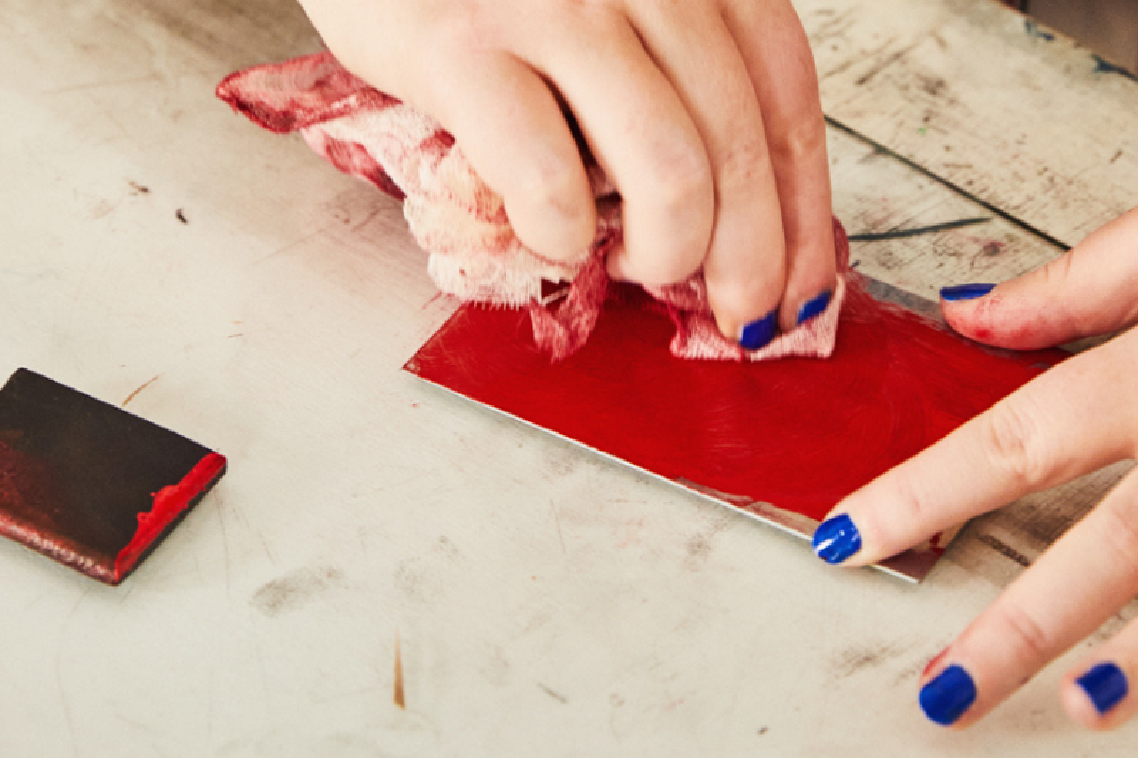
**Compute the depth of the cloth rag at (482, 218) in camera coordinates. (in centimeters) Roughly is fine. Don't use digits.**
thirty centimetres

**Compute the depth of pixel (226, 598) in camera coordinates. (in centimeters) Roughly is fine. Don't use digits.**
twenty-seven centimetres

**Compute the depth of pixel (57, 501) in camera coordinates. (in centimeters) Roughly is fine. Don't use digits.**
twenty-eight centimetres

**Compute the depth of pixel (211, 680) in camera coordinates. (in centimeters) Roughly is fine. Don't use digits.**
twenty-six centimetres

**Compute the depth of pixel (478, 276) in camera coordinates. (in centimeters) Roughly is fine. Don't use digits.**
thirty-one centimetres

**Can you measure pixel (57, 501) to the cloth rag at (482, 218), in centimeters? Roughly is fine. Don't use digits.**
eleven centimetres

